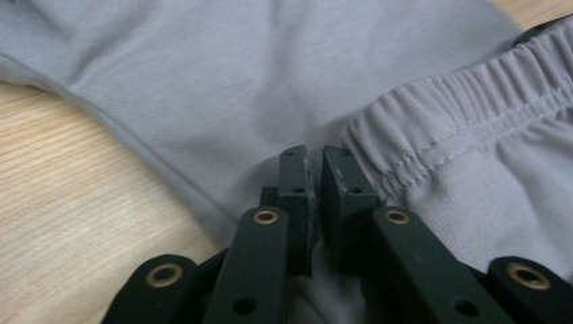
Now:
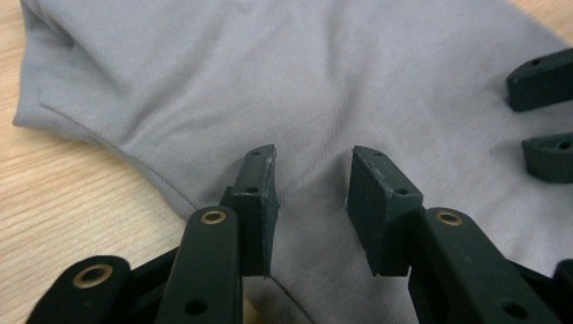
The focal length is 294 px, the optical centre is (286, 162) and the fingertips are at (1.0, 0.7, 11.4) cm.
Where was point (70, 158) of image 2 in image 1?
[31, 112]
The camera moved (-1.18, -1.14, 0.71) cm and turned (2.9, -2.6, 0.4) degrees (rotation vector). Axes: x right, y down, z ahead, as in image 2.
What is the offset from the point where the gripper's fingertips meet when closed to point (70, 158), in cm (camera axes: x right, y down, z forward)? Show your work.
In image 1: (31, 112)
Lens distortion: small
Without the rotation = (31, 112) rotated by (-2.9, 2.6, -0.4) degrees = (55, 130)
Parallax in y = 130 - 158 = -28 px
Pixels from centre = 130 - 162 = -32 px
Depth = (focal length * move down - pixels from centre * move ahead) / parallax = (294 * (-1.14) - (-32) * 0.71) / (-28) = (-335.16 - (-22.72)) / (-28) = -312.44 / (-28) = 11.2 cm
Right of the camera = (x - centre x) * depth / focal length = (70 - 286) * 11.2 / 294 = -8.2 cm
Down from the camera = (y - centre y) * depth / focal length = (158 - 162) * 11.2 / 294 = -0.2 cm
From the fingertips = (right, down, depth) - fingertips = (-8.2, -0.2, 11.2) - (1.0, 0.7, 11.4) = (-9.2, -0.9, -0.2) cm
Between the fingers? no
